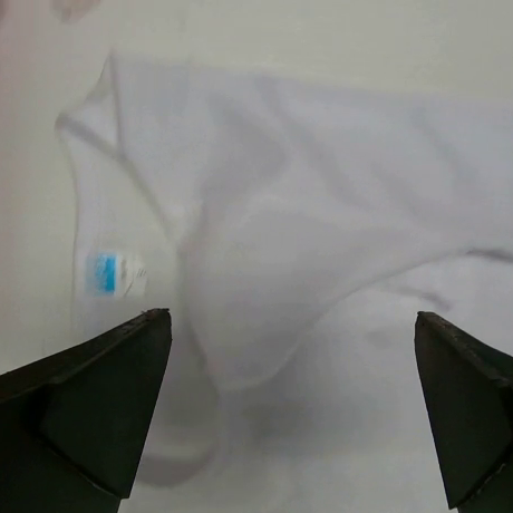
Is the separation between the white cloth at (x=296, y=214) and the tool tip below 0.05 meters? no
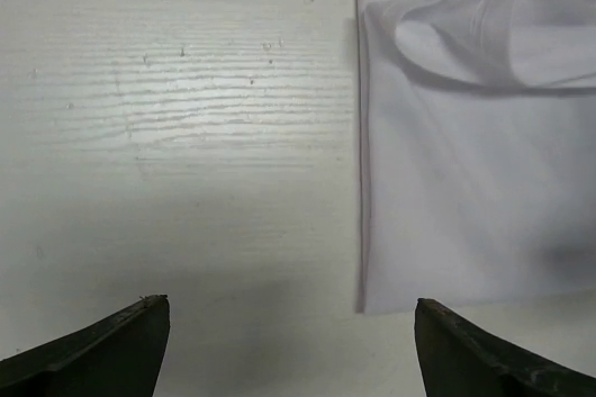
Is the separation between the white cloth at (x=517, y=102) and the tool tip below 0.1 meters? no
